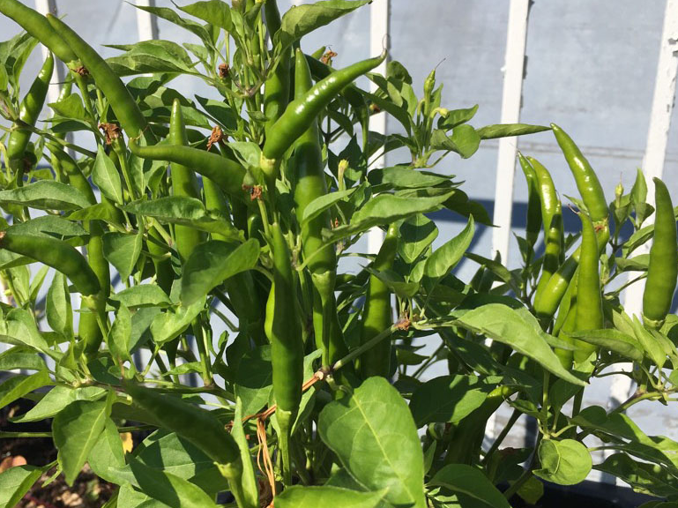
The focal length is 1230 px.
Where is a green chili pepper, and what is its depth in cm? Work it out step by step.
Pixel: (284, 339)
Endpoints: (279, 222), (287, 477)
Apparent size = √((287 - 279)² + (477 - 222)²) = 255 px
Actual size ≈ 9.2 cm
Depth = focal length · actual size / apparent size = 1230 · 9.2 / 255 = 44.4 cm
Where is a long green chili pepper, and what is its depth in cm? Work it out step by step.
Pixel: (313, 226)
Endpoints: (297, 50), (330, 364)
Apparent size = √((330 - 297)² + (364 - 50)²) = 316 px
Actual size ≈ 12.2 cm
Depth = focal length · actual size / apparent size = 1230 · 12.2 / 316 = 47.5 cm
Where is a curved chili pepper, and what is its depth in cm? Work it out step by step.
Pixel: (182, 183)
Endpoints: (176, 99), (187, 257)
Apparent size = √((187 - 176)² + (257 - 99)²) = 158 px
Actual size ≈ 6.2 cm
Depth = focal length · actual size / apparent size = 1230 · 6.2 / 158 = 48.3 cm
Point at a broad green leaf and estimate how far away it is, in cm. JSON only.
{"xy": [379, 444], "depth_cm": 43.6}
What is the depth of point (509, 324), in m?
0.45
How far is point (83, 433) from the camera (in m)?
0.44
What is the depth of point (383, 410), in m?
0.45
